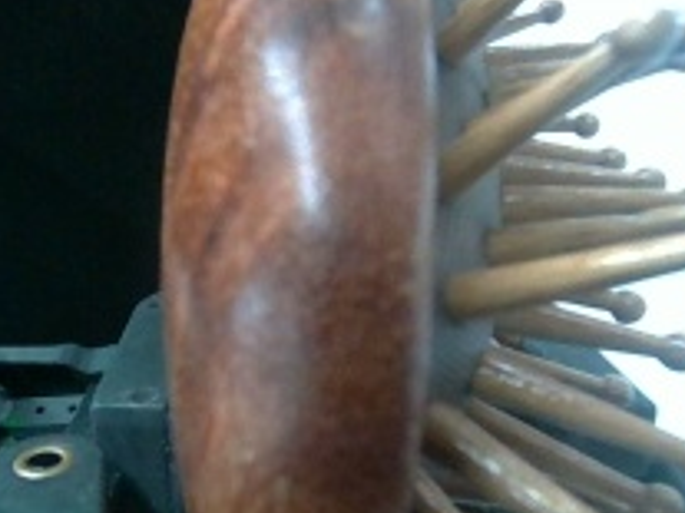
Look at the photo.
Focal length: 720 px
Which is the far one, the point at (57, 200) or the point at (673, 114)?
point at (57, 200)
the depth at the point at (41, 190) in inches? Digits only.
44
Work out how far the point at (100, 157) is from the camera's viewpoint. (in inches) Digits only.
45
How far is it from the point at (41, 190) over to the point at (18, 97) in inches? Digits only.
6
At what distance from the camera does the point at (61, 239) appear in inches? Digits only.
46
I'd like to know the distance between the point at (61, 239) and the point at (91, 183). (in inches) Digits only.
4
